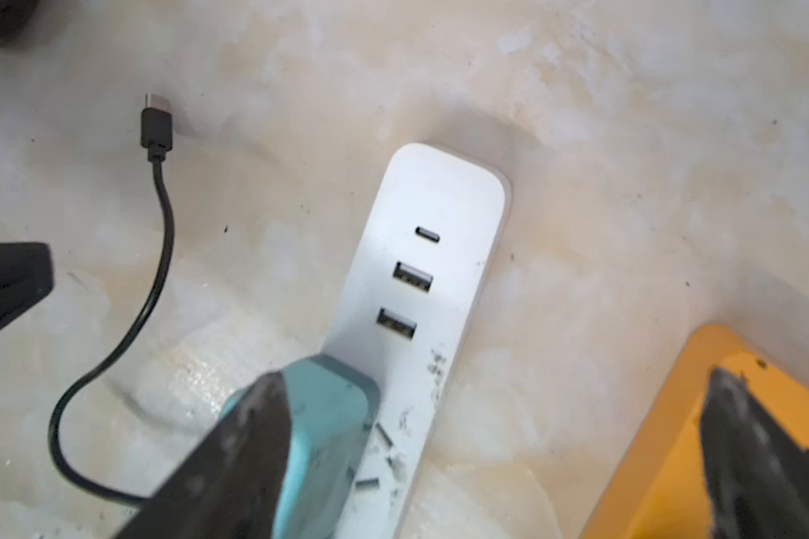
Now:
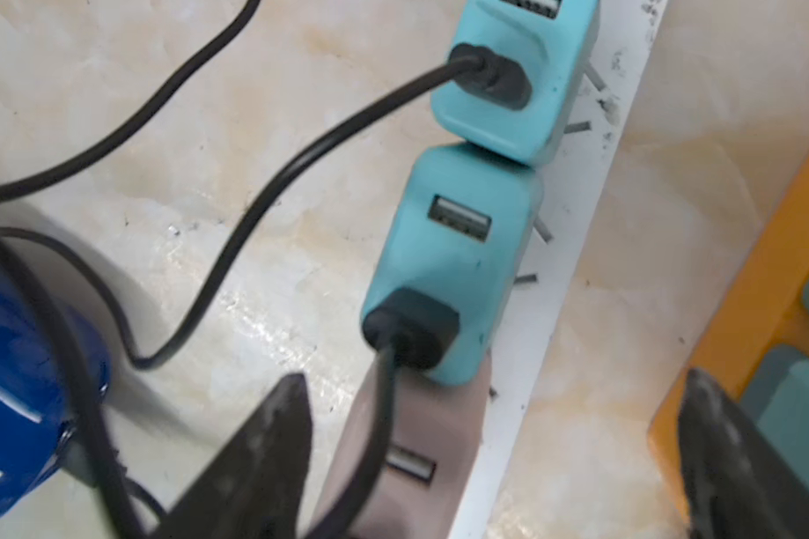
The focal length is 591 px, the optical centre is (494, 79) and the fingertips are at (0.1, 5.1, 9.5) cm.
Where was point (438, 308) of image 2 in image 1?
out of view
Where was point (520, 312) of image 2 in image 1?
out of view
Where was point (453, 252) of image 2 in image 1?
out of view
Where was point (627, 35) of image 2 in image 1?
[413, 396]
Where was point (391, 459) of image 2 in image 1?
out of view
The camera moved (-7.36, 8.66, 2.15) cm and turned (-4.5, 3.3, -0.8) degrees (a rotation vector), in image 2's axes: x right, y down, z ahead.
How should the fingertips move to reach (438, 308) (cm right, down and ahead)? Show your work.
Match in image 1: out of view, so can't triangulate
Estimated depth: about 11.1 cm
Right of the camera: about -1.0 cm
Down from the camera: about 4.0 cm
From the fingertips = (right, down, depth) - fingertips = (-1.0, 4.0, 11.1) - (0.1, 5.1, 9.5) = (-1.1, -1.1, 1.6) cm
If I closed now, would that point be between the fingertips? no
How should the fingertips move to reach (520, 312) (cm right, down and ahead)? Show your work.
Match in image 1: out of view, so can't triangulate
Estimated depth: about 16.0 cm
Right of the camera: about 0.7 cm
Down from the camera: about 5.9 cm
From the fingertips = (right, down, depth) - fingertips = (0.7, 5.9, 16.0) - (0.1, 5.1, 9.5) = (0.6, 0.8, 6.5) cm
If I closed now, would that point be between the fingertips? no
